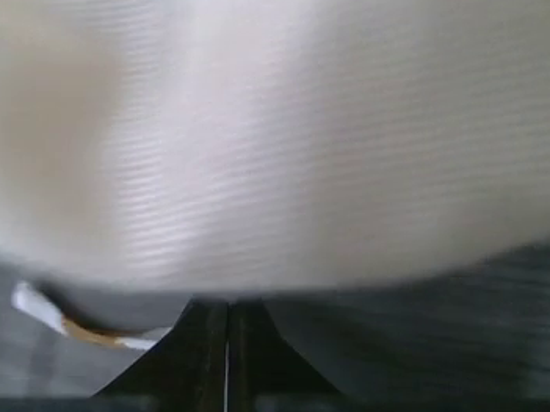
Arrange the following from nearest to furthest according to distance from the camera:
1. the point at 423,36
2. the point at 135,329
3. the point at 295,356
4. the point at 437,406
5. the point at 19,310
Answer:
the point at 437,406 → the point at 423,36 → the point at 295,356 → the point at 135,329 → the point at 19,310

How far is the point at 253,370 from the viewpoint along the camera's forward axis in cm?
9.1

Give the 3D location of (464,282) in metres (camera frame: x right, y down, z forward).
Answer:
(0.041, 0.017, 0.136)

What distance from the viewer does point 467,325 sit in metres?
0.133

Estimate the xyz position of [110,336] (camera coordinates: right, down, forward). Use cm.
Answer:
(-5.1, 4.0, 18.5)

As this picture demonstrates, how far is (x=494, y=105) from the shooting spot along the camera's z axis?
0.233 ft

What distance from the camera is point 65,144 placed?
0.246 feet

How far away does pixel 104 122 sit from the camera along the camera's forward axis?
0.076 meters

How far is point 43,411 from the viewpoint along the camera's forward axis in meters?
0.034

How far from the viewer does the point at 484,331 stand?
0.131 metres

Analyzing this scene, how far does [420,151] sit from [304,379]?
3.8 cm

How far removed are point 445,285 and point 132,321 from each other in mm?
94

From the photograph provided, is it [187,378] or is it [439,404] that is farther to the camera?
[187,378]

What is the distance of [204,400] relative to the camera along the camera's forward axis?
0.260 feet

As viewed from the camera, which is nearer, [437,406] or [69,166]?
[437,406]

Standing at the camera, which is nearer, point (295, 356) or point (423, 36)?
point (423, 36)

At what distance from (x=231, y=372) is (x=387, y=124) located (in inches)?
1.74

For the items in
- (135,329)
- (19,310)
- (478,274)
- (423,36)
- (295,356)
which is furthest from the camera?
(19,310)

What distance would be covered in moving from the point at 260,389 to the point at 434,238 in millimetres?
32

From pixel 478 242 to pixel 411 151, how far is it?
0.044 feet

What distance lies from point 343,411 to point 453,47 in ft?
0.163

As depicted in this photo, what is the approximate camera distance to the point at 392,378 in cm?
13.9

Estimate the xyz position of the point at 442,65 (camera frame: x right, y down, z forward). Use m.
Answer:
(0.019, -0.016, 0.071)
